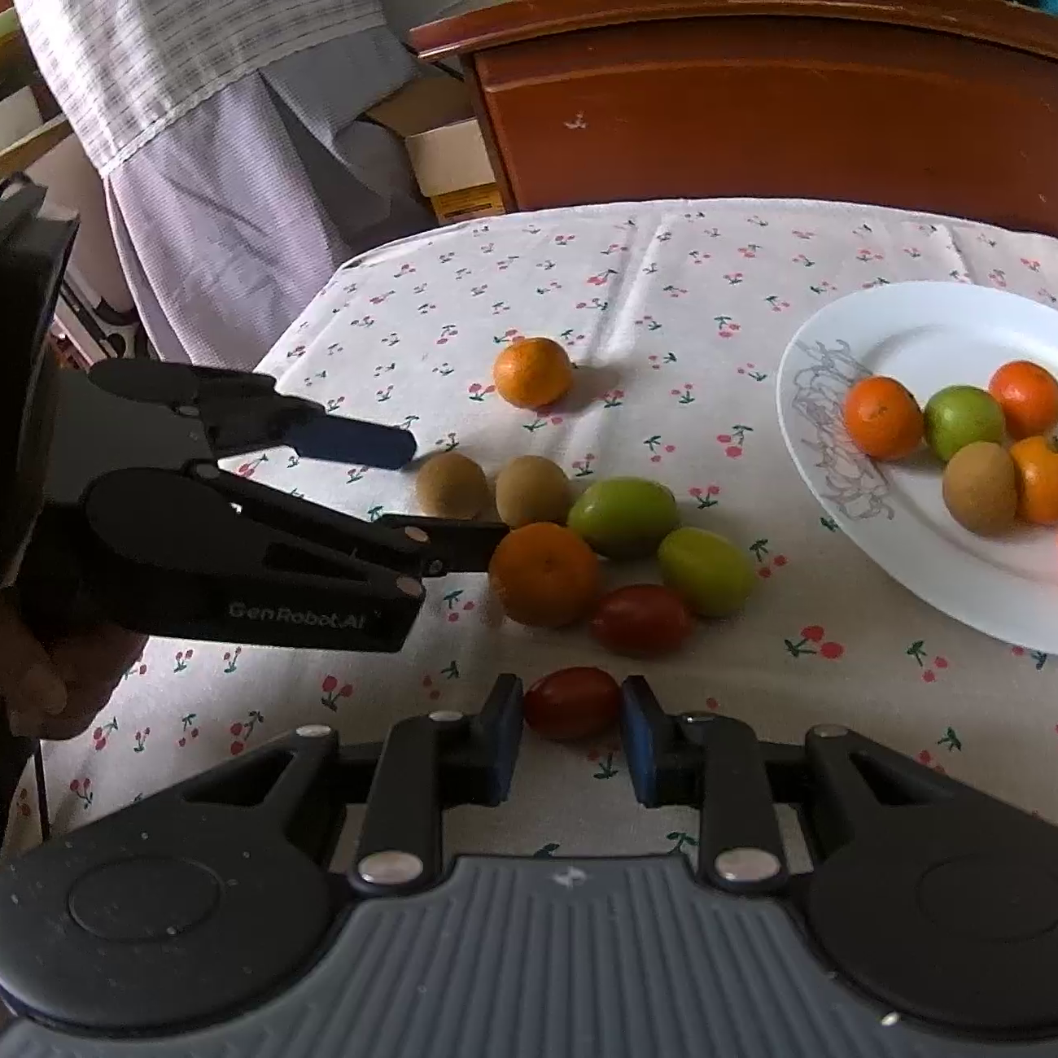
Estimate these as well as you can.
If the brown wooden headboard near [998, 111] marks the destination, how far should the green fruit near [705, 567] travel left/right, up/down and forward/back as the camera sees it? 221mm to the right, 269mm up, 49mm forward.
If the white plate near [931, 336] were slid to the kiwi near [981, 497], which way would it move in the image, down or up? Down.
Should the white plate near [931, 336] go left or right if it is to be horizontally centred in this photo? Left.
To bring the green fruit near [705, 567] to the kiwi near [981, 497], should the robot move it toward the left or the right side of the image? Right.
